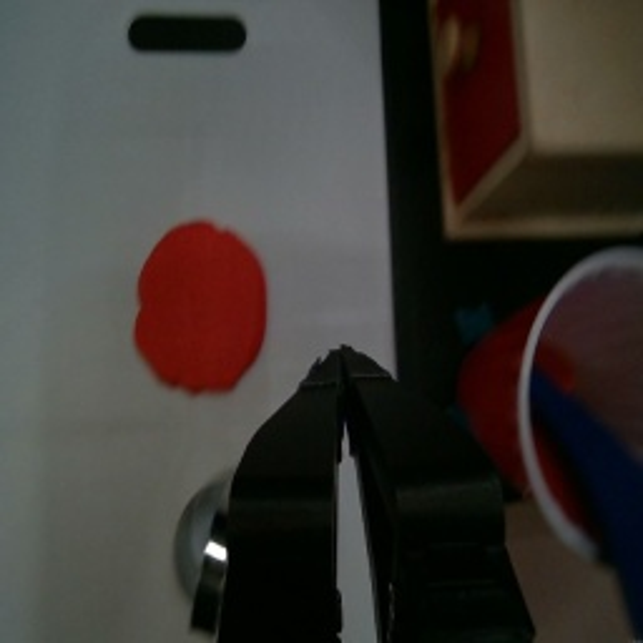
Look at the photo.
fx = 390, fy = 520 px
Is the horizontal gap from the white cutting board at column 101, row 151 to the right edge bigger than half the image width?
=> Yes.
For someone facing the lens head-on, which arm, right or left, could reach the flat red dough without crossing their body?
=> Right.
Trimming one side off the image so that the flat red dough is cut out, which side goes, the left or right?
=> Left.
